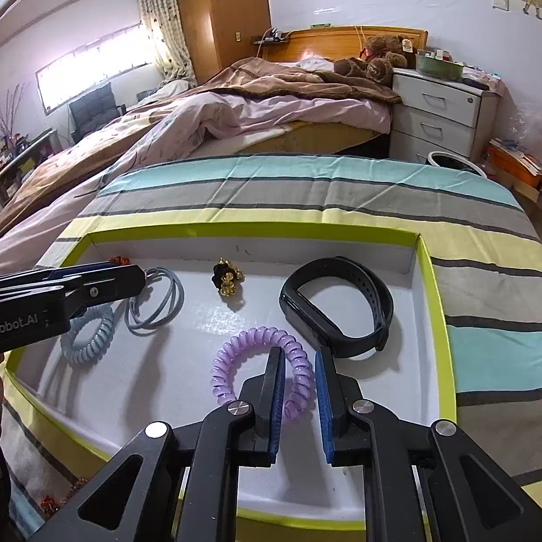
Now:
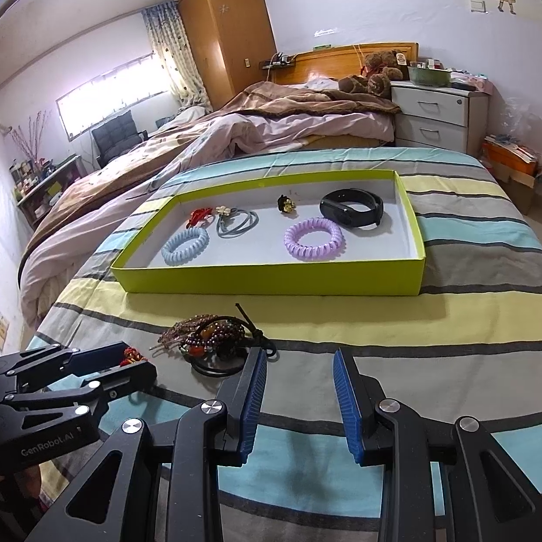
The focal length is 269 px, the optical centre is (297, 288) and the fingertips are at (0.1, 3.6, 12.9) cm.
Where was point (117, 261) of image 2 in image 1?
[10, 359]
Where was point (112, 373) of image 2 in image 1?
out of view
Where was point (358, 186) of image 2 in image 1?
[351, 255]
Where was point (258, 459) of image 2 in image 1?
out of view
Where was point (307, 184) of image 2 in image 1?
[265, 239]
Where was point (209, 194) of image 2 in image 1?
[128, 237]
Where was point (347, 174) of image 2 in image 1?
[334, 230]
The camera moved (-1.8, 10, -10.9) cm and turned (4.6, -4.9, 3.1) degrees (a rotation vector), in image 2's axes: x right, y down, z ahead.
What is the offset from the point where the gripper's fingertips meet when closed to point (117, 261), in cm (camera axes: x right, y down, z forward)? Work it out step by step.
In image 1: (10, 359)
Lens distortion: too large to triangulate
Estimated depth ~ 23.2 cm
Right of the camera ~ -18.7 cm
Down from the camera ~ -2.8 cm
From the fingertips = (right, down, depth) - fingertips = (-18.7, -2.8, 23.2) - (0.1, 3.6, 12.9) = (-18.8, -6.4, 10.3) cm
Would the fingertips close on that exact spot? no
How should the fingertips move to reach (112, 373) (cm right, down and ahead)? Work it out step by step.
In image 1: out of view, so can't triangulate
Estimated depth ~ 13.2 cm
Right of the camera ~ -11.5 cm
Down from the camera ~ 5.3 cm
From the fingertips = (right, down, depth) - fingertips = (-11.5, 5.3, 13.2) - (0.1, 3.6, 12.9) = (-11.6, 1.7, 0.3) cm
Would the fingertips close on that exact spot? no
